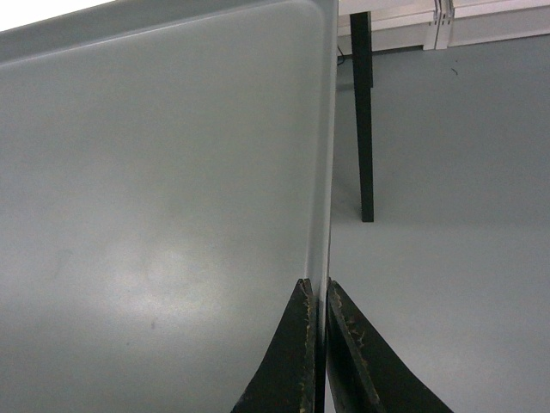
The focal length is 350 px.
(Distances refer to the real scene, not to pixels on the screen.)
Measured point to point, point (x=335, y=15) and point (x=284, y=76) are 0.036m apart.
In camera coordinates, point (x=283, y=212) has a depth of 0.123m.
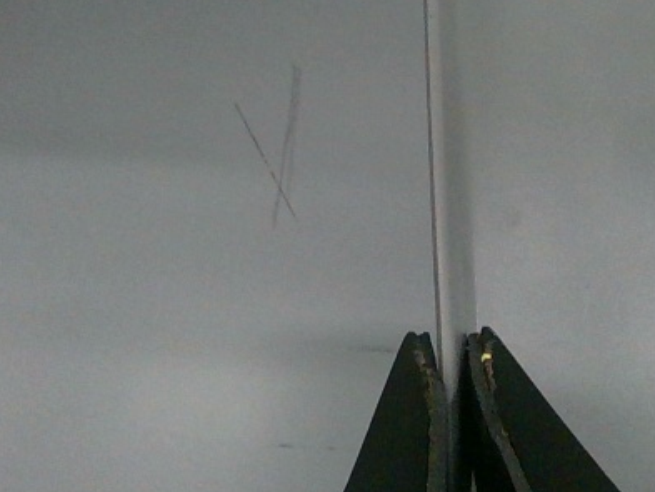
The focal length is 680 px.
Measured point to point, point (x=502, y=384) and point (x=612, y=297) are 0.037m apart.
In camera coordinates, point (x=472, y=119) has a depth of 0.125m.
